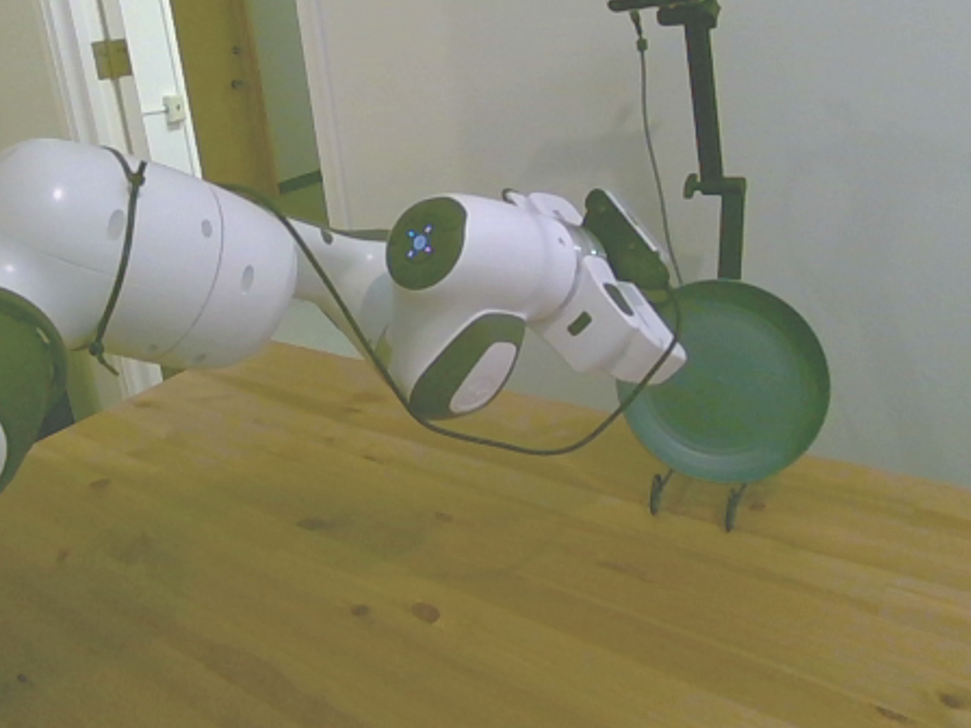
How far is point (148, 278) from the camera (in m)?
0.418
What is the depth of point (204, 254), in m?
0.438
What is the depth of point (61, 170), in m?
0.403
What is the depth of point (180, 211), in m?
0.436
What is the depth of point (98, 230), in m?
0.402
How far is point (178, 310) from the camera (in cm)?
43.4
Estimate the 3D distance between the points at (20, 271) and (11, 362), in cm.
5.2
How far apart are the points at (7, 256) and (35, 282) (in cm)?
1.7
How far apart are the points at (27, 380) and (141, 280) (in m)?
0.077
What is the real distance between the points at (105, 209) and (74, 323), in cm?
5.8
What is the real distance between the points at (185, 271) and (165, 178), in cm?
5.3
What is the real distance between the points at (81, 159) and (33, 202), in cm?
3.5
